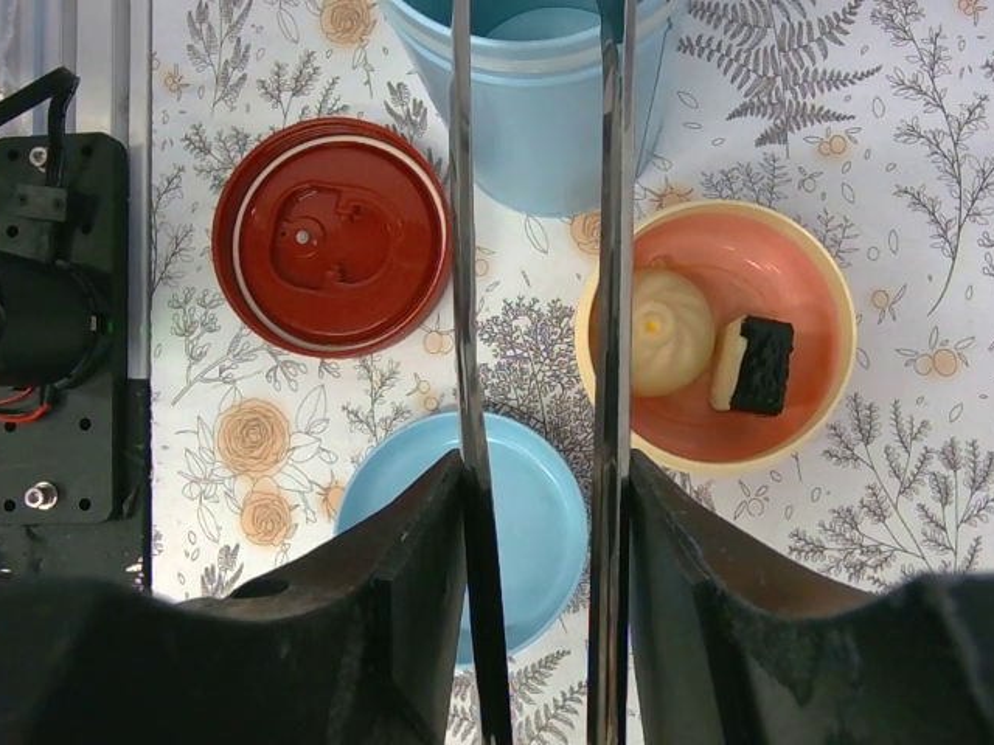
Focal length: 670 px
Imagine arms parked at each side of the frame. Which arm, right or left, would need to stretch more to reach the round red screw lid?
Right

If I slice the image with a vertical cut through the gripper, which piece, left or right, would contain the round red screw lid?
Left

